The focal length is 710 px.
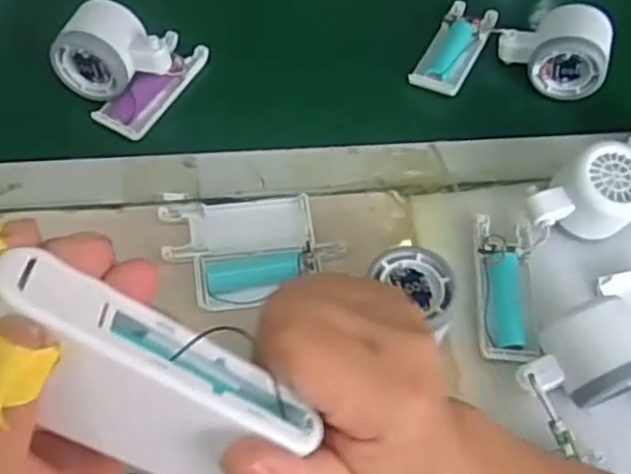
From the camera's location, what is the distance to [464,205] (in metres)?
0.522

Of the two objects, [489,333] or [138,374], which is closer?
[138,374]

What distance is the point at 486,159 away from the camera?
21.42 inches

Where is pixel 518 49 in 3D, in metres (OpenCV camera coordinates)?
(0.165, -0.152, 0.590)

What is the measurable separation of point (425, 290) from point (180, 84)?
0.873ft

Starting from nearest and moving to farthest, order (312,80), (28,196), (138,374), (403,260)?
(138,374) → (403,260) → (28,196) → (312,80)

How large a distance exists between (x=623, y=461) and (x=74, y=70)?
0.461 meters

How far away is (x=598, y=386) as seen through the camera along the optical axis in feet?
1.447

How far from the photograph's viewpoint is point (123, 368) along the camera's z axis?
18.0 centimetres

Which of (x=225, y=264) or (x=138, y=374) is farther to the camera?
(x=225, y=264)

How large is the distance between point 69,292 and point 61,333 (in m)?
0.013

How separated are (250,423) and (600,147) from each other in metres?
0.379

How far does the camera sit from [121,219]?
482 millimetres

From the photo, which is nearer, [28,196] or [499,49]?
[28,196]

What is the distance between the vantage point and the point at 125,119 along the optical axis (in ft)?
1.717

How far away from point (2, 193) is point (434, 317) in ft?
1.028

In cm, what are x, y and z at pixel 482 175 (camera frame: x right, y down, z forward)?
(12.6, -4.6, 54.6)

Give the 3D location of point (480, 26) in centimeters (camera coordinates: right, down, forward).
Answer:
(13.7, -17.6, 60.7)

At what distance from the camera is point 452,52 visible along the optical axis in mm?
583

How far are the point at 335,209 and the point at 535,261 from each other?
0.477 ft

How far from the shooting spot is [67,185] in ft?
1.650

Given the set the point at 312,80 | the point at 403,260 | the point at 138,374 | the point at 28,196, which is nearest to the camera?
the point at 138,374

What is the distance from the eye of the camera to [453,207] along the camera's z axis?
52.1 cm
